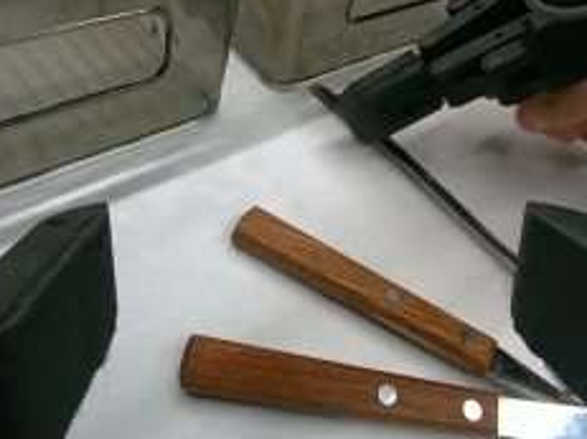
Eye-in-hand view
Q1. what's the real distance point (458, 359) to point (565, 19)
A1. About 11.9 centimetres.

Q2. Estimate depth: point (257, 402).
A2. Close to 16.5 centimetres.

Q3. Distance from camera: which is greater, point (390, 186) or point (217, 285)?
A3. Point (390, 186) is the more distant one.

Q4. Of the two, point (242, 135) and point (458, 359), which is closest to the camera?
A4. It's point (458, 359).

Q5. Can you tell how far point (209, 336) is from the camera?
A5. I'd say 18.1 centimetres.

Q6. Is point (565, 19) more than 8 centimetres from where the picture was taken? Yes or no?
A6. yes

